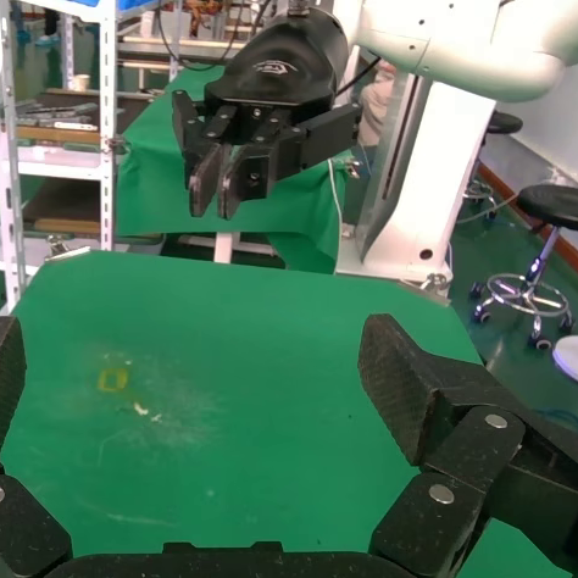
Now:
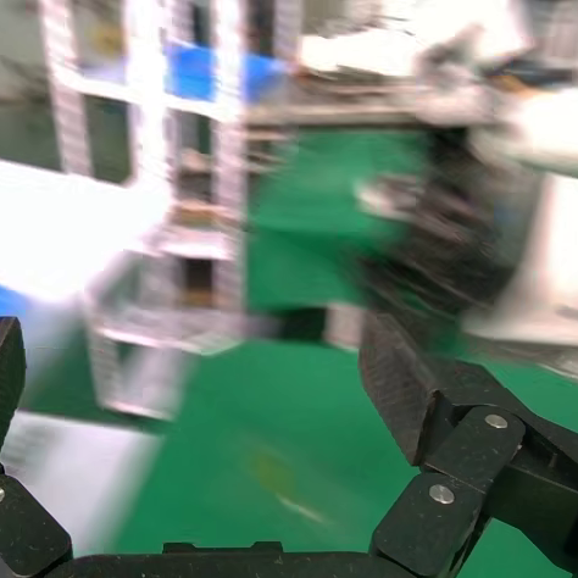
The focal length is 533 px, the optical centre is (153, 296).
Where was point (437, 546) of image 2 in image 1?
on the gripper
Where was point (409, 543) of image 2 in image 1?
on the gripper
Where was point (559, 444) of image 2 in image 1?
on the gripper
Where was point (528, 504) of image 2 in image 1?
on the gripper
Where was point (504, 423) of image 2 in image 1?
on the gripper
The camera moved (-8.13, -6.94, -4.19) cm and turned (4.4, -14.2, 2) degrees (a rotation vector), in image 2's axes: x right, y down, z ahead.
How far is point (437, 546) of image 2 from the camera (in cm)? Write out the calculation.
In image 1: it moves with the camera, so can't triangulate
Estimated depth ≈ 7.3 cm
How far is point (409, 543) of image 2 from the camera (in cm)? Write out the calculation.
In image 1: it moves with the camera, so can't triangulate
Estimated depth ≈ 7.3 cm
